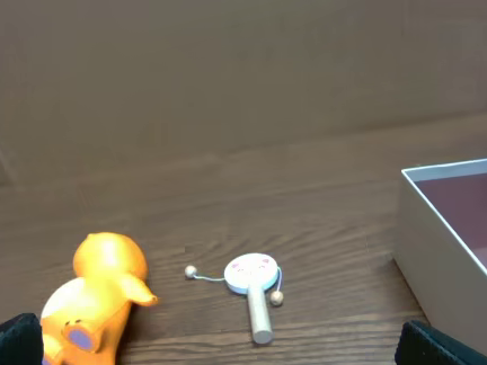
Prompt: In order to align with the orange toy, should the arm translate left or right? Format: JSON
Response: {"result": "left"}

Prompt: What's the approach distance from the fingertips to the orange toy? Give it in inches. Format: JSON
Response: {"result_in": 4}

